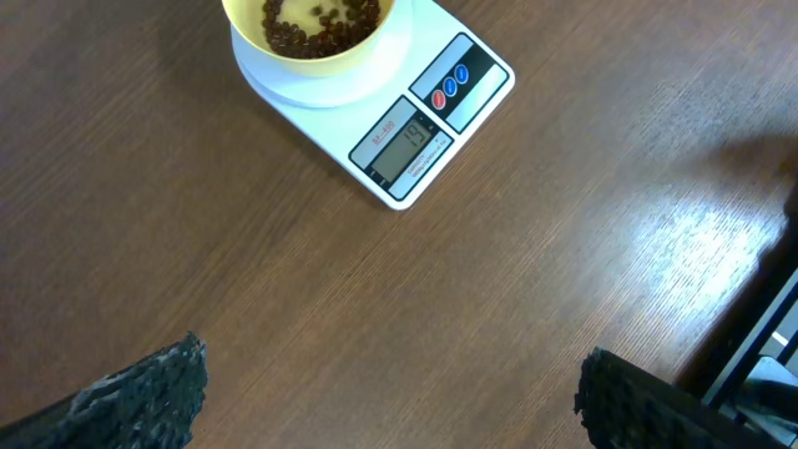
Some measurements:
For alignment with the bowl at [311, 62], the direction of travel is left.
To line the gripper up with the bowl at [311, 62] in its own frame, it must move 5.1 centimeters up.
Relative to my fingers, the scale at [412, 137] is on my right.
Moving straight along its axis, the tool tip reaches the level of the bowl at [311, 62] after 21.1 centimeters.
